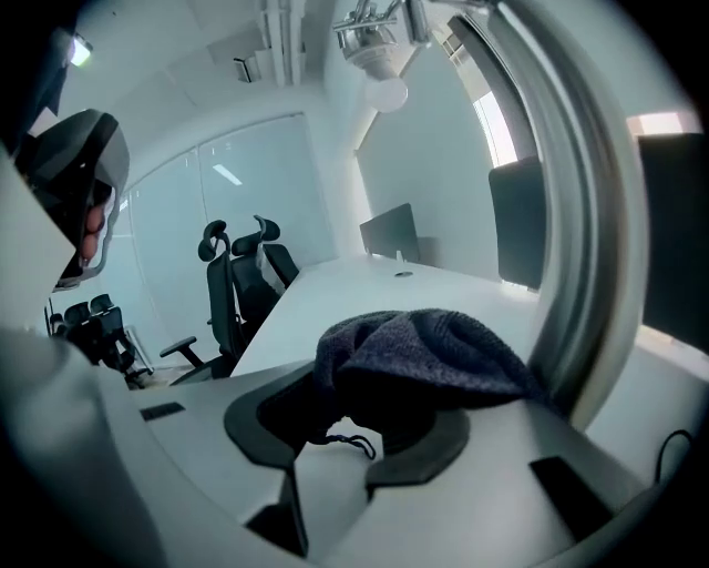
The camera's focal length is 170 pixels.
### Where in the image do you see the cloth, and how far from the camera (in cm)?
(427, 356), 6.7 cm

